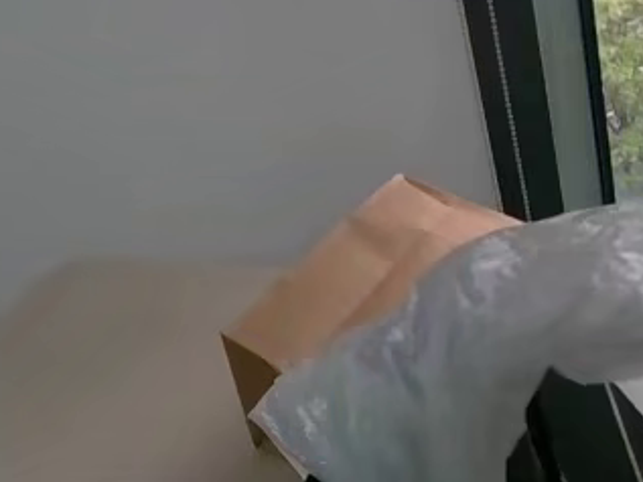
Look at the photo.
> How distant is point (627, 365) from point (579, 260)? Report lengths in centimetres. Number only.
1.1
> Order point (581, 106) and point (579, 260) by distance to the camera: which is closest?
point (579, 260)
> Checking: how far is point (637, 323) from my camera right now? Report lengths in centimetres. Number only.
7.2
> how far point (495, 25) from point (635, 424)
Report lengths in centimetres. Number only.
66.0
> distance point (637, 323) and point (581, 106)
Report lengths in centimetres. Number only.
75.9
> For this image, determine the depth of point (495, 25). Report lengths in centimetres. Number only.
68.3
